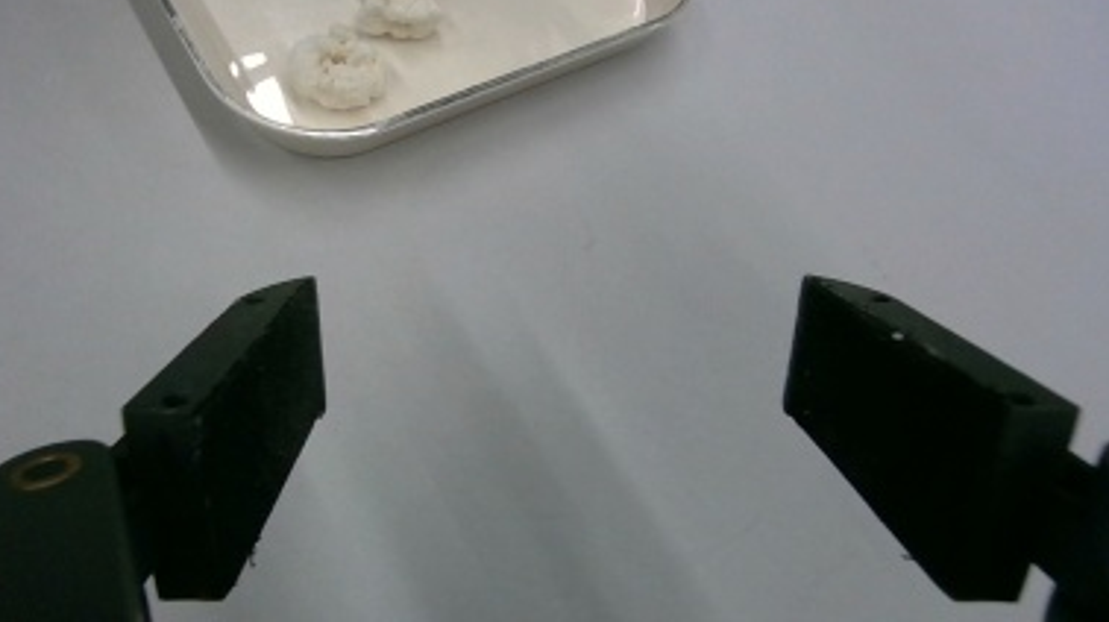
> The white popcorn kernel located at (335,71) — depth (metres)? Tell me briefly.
Along the camera's viewing axis, the white popcorn kernel located at (335,71) is 0.159m out.
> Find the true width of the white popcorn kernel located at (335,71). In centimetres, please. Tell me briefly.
Measured across, the white popcorn kernel located at (335,71) comes to 2.3cm.
